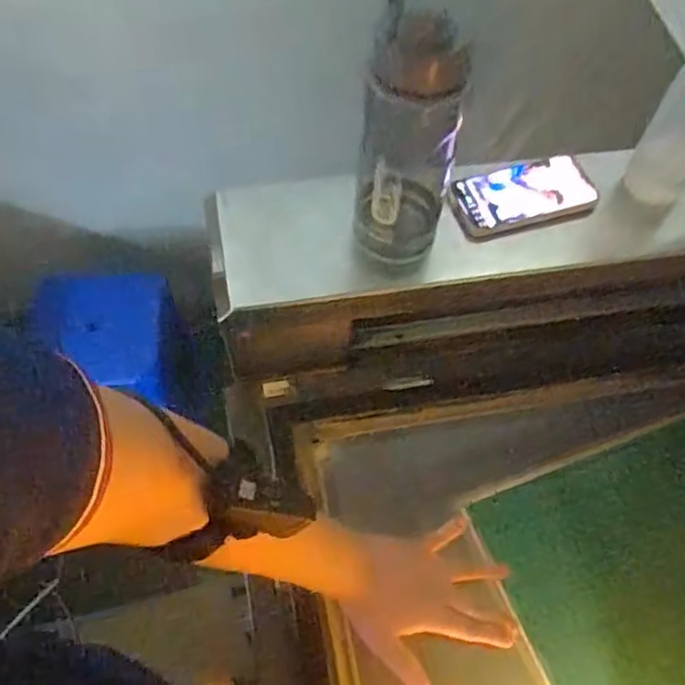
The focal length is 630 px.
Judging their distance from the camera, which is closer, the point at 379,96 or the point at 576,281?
the point at 379,96

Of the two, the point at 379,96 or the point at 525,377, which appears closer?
the point at 379,96

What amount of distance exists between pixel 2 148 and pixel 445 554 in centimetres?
116.9

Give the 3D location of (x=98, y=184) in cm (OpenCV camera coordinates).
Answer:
(-51.4, -33.2, 137.7)

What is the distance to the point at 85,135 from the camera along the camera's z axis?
122.4 cm

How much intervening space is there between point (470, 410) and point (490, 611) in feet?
0.734

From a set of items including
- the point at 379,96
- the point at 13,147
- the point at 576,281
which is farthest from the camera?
the point at 13,147

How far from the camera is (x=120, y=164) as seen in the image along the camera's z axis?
1.367 meters

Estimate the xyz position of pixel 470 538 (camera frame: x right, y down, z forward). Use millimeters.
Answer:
(130, 200, 634)

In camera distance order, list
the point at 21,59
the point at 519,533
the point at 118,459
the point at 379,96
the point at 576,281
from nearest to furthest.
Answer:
the point at 118,459
the point at 379,96
the point at 519,533
the point at 576,281
the point at 21,59

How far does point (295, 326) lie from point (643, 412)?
0.413 meters

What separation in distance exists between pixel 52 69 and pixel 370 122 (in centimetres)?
78.9

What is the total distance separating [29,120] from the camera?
3.973 feet

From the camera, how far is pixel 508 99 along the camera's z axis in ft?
2.512

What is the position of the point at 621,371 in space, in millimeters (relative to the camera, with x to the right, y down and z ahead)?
(332, 35, 745)

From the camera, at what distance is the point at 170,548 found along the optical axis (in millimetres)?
416

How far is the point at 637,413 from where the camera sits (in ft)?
2.375

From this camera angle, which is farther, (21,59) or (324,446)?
(21,59)

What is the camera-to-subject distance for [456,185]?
2.378 feet

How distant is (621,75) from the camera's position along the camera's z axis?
2.387 ft

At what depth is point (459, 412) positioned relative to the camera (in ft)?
2.360

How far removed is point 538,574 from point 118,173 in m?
1.177

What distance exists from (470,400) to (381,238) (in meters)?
0.217
